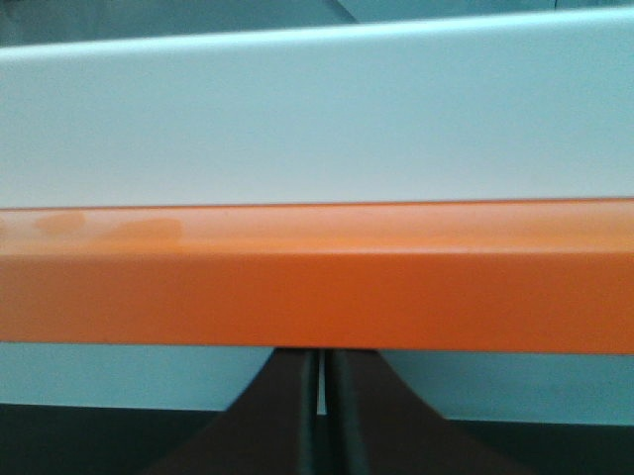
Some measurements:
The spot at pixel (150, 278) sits 9.3 cm from the camera.
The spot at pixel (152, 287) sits 9.4 cm from the camera.
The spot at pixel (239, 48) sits 9.5 cm from the camera.
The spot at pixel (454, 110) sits 9.5 cm from the camera.
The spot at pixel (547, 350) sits 8.7 cm from the camera.
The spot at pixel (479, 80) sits 9.2 cm from the camera.
